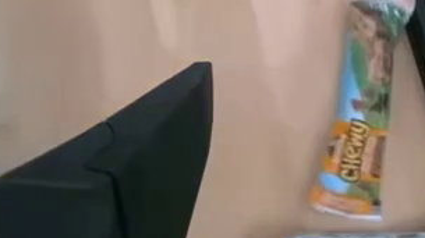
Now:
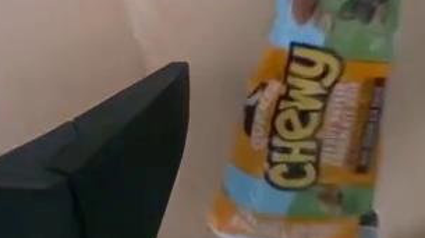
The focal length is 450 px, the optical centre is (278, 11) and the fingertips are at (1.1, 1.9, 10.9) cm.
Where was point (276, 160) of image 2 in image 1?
[344, 167]
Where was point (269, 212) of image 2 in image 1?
[339, 192]
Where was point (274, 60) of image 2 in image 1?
[343, 125]
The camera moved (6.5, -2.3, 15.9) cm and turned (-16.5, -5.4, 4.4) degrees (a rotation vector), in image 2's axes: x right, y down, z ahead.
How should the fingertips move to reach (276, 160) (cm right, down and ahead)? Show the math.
In image 1: (344, 167)
Lens distortion: small
Corrected for the turn = (344, 167) rotated by (16.5, 5.4, -4.4) degrees = (390, 26)
Parallax in y = 26 - 160 = -134 px
Pixels from centre = 26 - 11 = 15 px
Depth = (focal length · move down - pixels from centre · move ahead) / parallax = (450 · (-2.3) - 15 · 15.9) / (-134) = (-1035 - 238.5) / (-134) = -1273.5 / (-134) = 9.5 cm
Right of the camera = (x - centre x) · depth / focal length = (276 - 278) · 9.5 / 450 = 0.0 cm
Down from the camera = (y - centre y) · depth / focal length = (160 - 11) · 9.5 / 450 = 3.1 cm
From the fingertips = (right, down, depth) - fingertips = (0.0, 3.1, 9.5) - (1.1, 1.9, 10.9) = (-1.1, 1.2, -1.4) cm
If I closed now, would that point be between the fingertips? yes
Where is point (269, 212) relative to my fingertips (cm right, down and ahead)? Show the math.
In image 1: (339, 192)
Lens distortion: small
Corrected for the turn = (339, 192) rotated by (16.5, 5.4, -4.4) degrees = (386, 49)
Parallax in y = 49 - 212 = -163 px
Pixels from centre = 49 - 11 = 38 px
Depth = (focal length · move down - pixels from centre · move ahead) / parallax = (450 · (-2.3) - 38 · 15.9) / (-163) = (-1035 - 604.2) / (-163) = -1639.2 / (-163) = 10.1 cm
Right of the camera = (x - centre x) · depth / focal length = (269 - 278) · 10.1 / 450 = -0.2 cm
Down from the camera = (y - centre y) · depth / focal length = (212 - 11) · 10.1 / 450 = 4.5 cm
From the fingertips = (right, down, depth) - fingertips = (-0.2, 4.5, 10.1) - (1.1, 1.9, 10.9) = (-1.3, 2.6, -0.8) cm
If I closed now, would that point be between the fingertips? no
